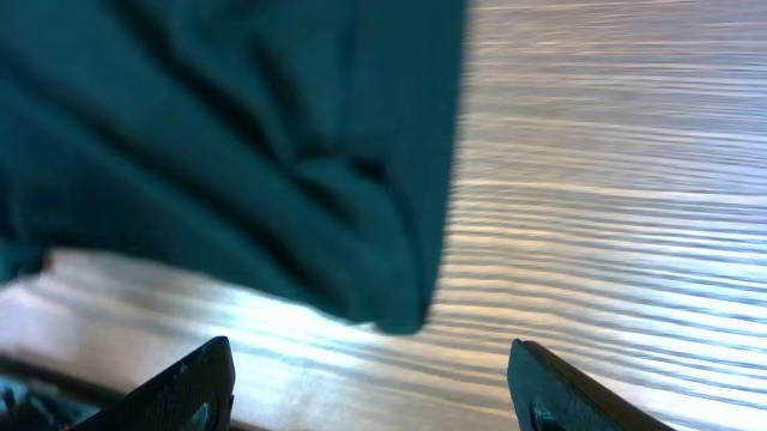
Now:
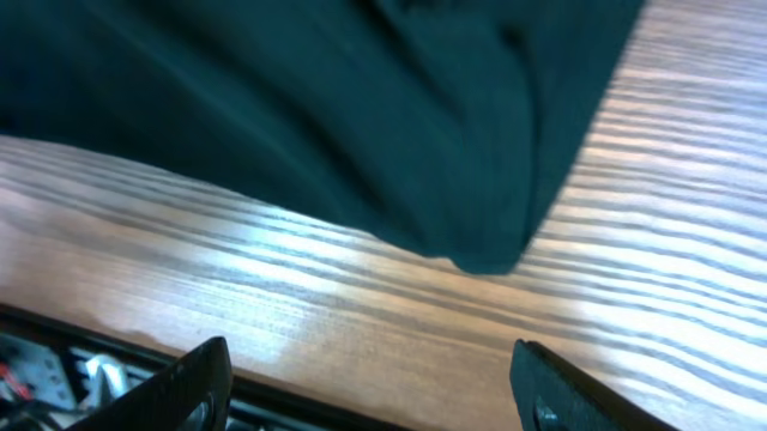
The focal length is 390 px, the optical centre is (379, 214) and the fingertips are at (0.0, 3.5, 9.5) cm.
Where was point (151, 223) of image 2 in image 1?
[169, 307]
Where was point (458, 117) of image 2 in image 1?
[351, 225]
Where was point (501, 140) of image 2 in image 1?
[386, 236]
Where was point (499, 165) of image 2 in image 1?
[389, 253]
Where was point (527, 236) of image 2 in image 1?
[425, 303]
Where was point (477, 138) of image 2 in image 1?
[369, 236]
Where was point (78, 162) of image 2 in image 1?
[111, 263]
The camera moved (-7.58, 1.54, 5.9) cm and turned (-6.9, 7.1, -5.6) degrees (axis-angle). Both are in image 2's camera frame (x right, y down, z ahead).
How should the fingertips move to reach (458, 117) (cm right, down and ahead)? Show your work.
Match in image 1: (351, 225)
Lens distortion: small
Without the rotation = (351, 225) rotated by (6.9, -7.1, 5.6) degrees = (303, 172)
Parallax in x = 303 - 458 = -155 px
Pixels from centre = 303 - 379 = -76 px
Depth = (focal length × move right - pixels from centre × move ahead) / parallax = (390 × (-7.58) - (-76) × 5.9) / (-155) = (-2956.2 - (-448.4)) / (-155) = -2507.8 / (-155) = 16.2 cm
Right of the camera = (x - centre x) × depth / focal length = (458 - 379) × 16.2 / 390 = 3.3 cm
Down from the camera = (y - centre y) × depth / focal length = (117 - 214) × 16.2 / 390 = -4.0 cm
From the fingertips = (right, down, depth) - fingertips = (3.3, -4.0, 16.2) - (0.0, 3.5, 9.5) = (3.3, -7.5, 6.7) cm
Is that point where the fingertips would close? no
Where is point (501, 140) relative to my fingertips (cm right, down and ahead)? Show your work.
Match in image 1: (386, 236)
Lens distortion: small
Without the rotation = (386, 236) rotated by (6.9, -7.1, 5.6) degrees = (338, 187)
Parallax in x = 338 - 501 = -163 px
Pixels from centre = 338 - 379 = -41 px
Depth = (focal length × move right - pixels from centre × move ahead) / parallax = (390 × (-7.58) - (-41) × 5.9) / (-163) = (-2956.2 - (-241.9)) / (-163) = -2714.3 / (-163) = 16.7 cm
Right of the camera = (x - centre x) × depth / focal length = (501 - 379) × 16.7 / 390 = 5.2 cm
Down from the camera = (y - centre y) × depth / focal length = (140 - 214) × 16.7 / 390 = -3.2 cm
From the fingertips = (right, down, depth) - fingertips = (5.2, -3.2, 16.7) - (0.0, 3.5, 9.5) = (5.2, -6.7, 7.2) cm
Is that point where the fingertips would close? no
